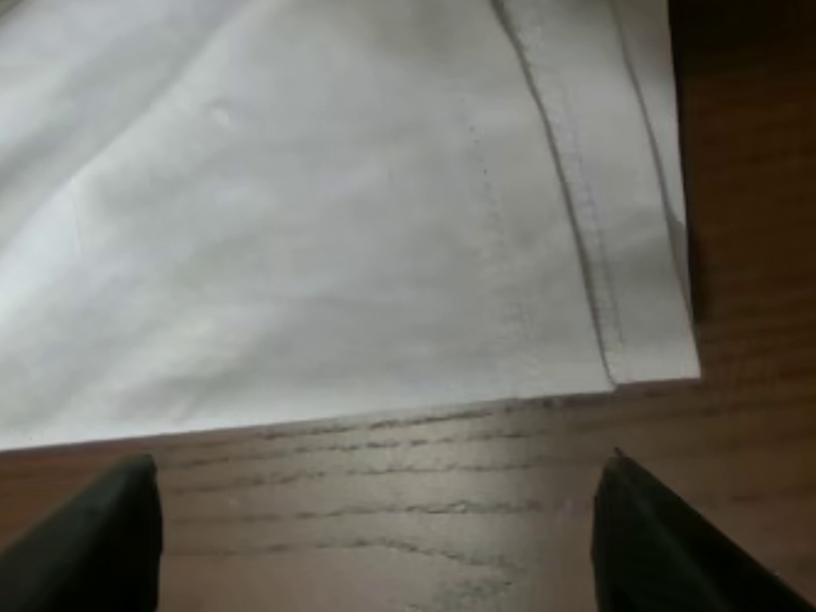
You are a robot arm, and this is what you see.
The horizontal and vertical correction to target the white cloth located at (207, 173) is 3.8 centimetres to the left and 0.9 centimetres up.
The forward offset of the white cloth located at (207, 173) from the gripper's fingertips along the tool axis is 9.2 centimetres.
